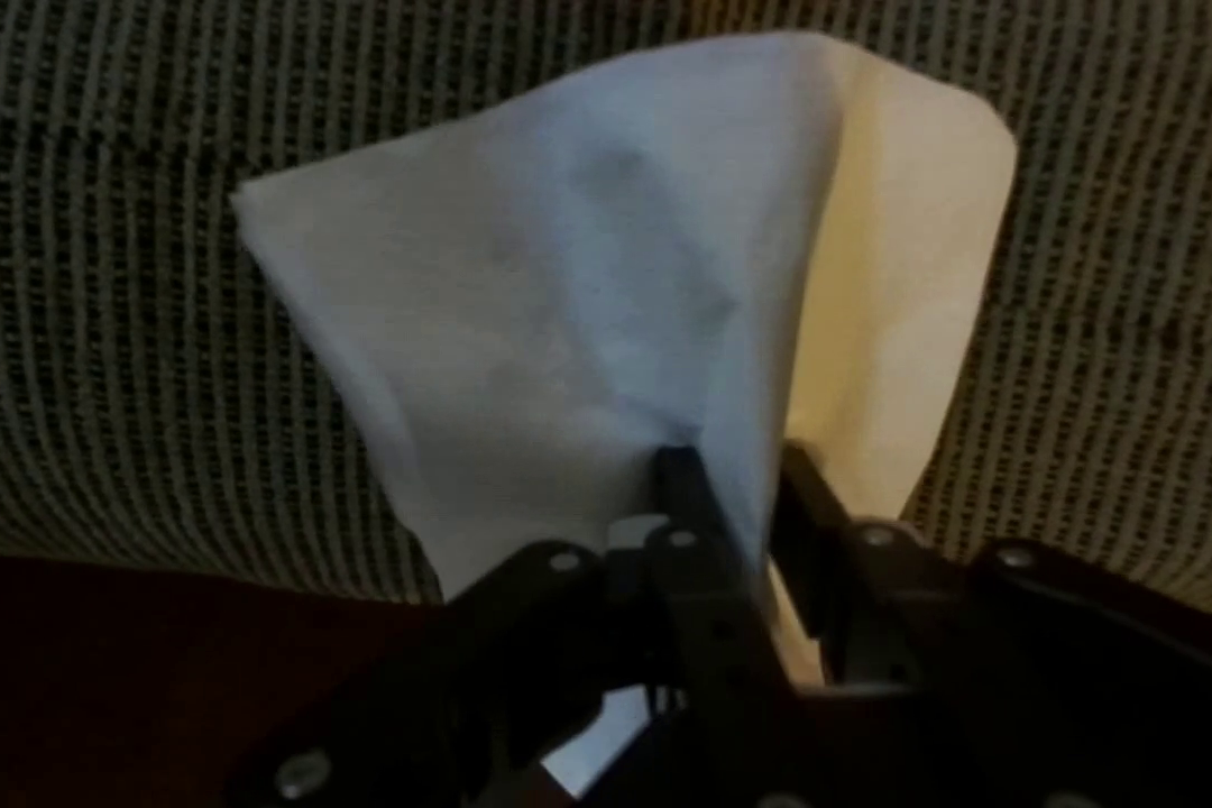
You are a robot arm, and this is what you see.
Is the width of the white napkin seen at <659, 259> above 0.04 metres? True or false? true
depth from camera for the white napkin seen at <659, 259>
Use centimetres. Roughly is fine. roughly 15 centimetres
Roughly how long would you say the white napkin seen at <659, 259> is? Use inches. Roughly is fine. roughly 5 inches
